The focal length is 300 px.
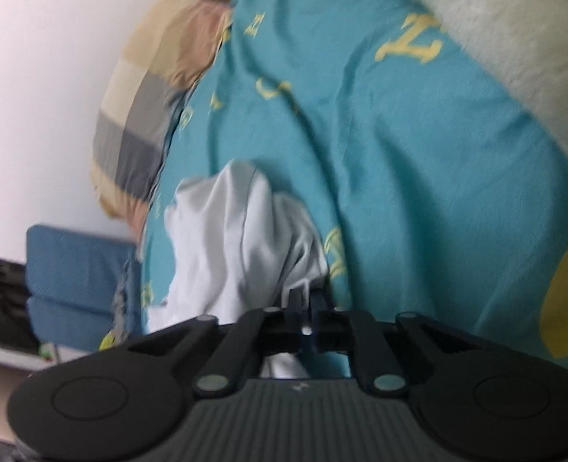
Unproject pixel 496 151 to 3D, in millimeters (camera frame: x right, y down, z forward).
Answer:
(94, -35, 107)

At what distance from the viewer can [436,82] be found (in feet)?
0.450

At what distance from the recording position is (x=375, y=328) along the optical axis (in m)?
0.081

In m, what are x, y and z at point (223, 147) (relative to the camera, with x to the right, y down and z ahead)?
(-0.076, -0.104, 0.366)

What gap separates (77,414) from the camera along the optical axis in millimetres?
42

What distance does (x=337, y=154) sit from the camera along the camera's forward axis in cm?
20.0

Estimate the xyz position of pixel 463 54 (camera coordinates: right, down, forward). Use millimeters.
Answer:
(94, -93, 119)

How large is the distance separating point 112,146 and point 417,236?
2.968 feet

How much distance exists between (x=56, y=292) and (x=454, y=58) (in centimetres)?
157.4

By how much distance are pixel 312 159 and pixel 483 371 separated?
0.603ft

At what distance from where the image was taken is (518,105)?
3.73 inches

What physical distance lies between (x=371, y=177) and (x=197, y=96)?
1.756 ft

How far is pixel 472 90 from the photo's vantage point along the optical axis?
0.384ft

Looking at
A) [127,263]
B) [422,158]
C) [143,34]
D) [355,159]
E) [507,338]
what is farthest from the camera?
[127,263]

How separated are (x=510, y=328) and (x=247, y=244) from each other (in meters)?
0.142

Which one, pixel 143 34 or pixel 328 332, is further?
pixel 143 34

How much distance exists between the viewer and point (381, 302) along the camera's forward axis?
14.2cm

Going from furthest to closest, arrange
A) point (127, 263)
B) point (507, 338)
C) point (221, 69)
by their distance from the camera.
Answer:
point (127, 263) > point (221, 69) > point (507, 338)

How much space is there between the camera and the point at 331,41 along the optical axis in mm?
221

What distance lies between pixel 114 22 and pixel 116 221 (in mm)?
806

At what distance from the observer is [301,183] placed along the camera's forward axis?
218 mm

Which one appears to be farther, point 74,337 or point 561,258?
point 74,337

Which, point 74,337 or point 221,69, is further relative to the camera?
point 74,337
